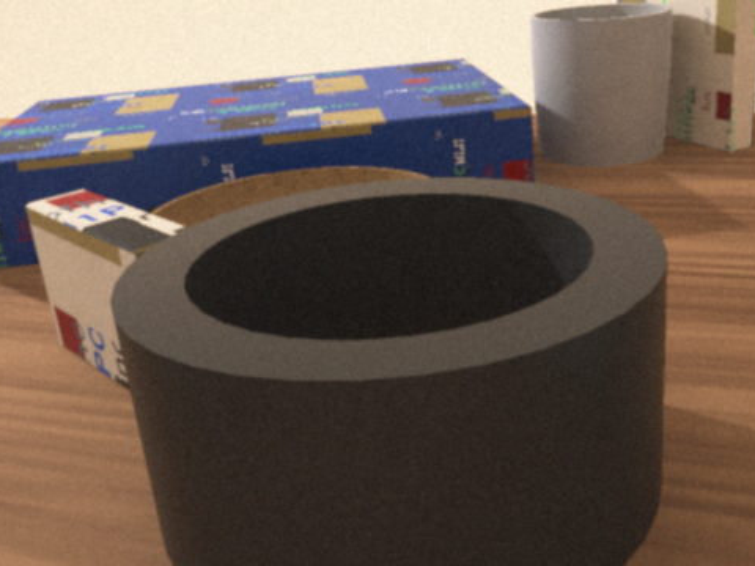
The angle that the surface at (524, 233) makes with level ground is 90°.
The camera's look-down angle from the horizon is 22°.
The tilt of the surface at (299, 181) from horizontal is 77°.
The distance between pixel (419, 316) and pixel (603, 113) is 19.8 centimetres.
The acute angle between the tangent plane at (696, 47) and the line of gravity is 0°.
